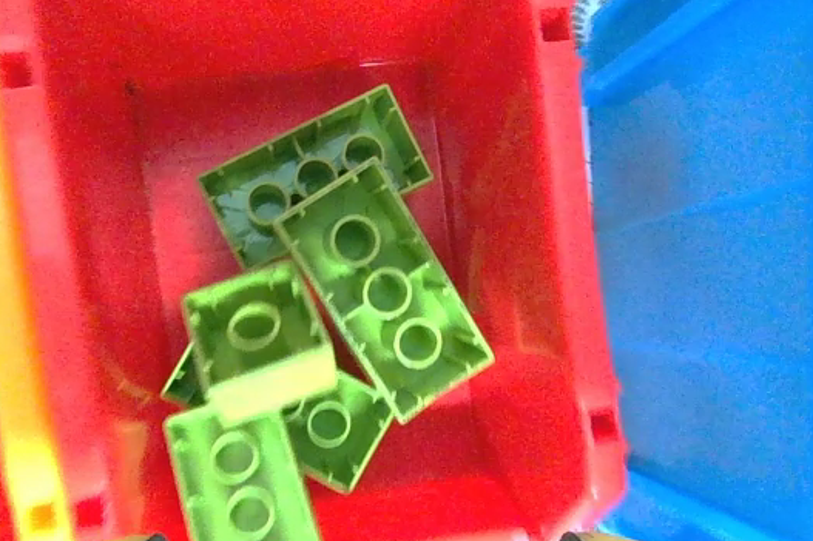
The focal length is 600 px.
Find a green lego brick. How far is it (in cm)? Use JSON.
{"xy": [252, 188], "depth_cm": 17.3}
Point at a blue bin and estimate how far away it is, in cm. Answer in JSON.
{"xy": [711, 79], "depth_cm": 13.6}
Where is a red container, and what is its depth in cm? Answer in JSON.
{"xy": [139, 79], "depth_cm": 18.5}
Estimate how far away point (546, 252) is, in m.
0.14
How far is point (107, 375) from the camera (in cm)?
13.0
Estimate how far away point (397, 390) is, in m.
0.16
